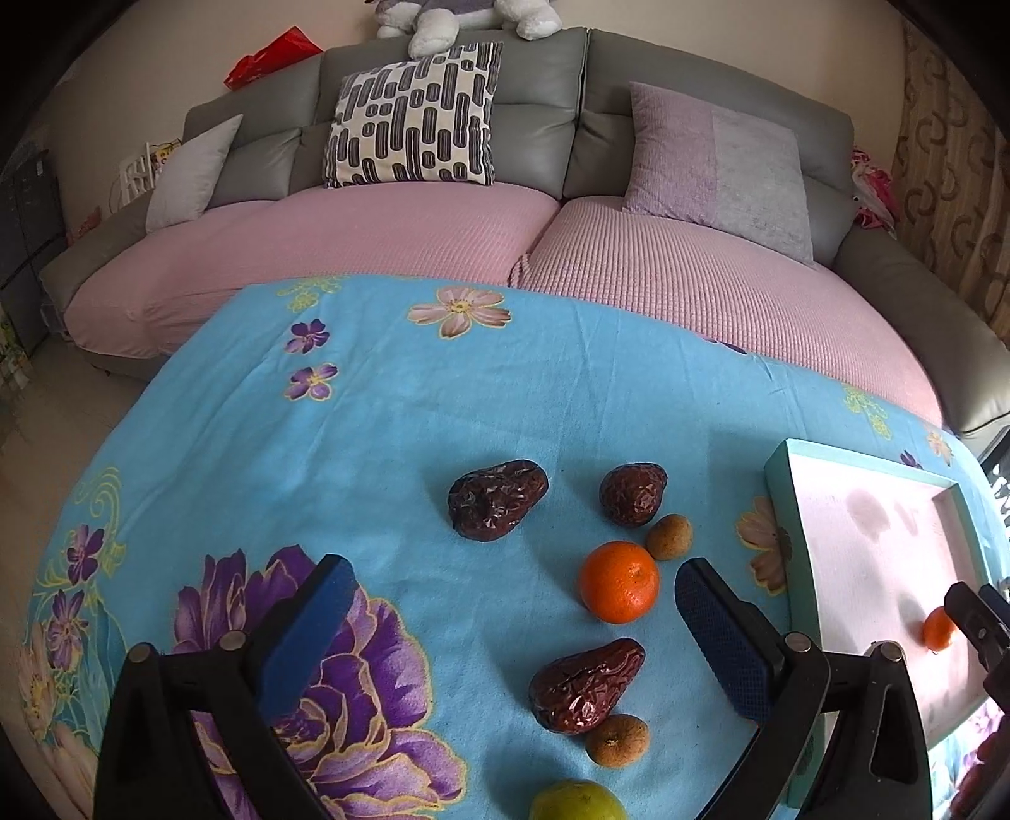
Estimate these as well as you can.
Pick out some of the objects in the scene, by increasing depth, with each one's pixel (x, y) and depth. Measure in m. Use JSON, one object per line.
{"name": "brown longan", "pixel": [619, 741], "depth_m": 0.115}
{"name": "dried red date", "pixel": [571, 694], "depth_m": 0.122}
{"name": "dried red date", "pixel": [485, 504], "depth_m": 0.178}
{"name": "brown longan", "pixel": [671, 537], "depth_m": 0.180}
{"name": "dried red date", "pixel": [631, 495], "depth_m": 0.186}
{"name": "purple and gray pillow", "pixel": [696, 161], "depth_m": 0.499}

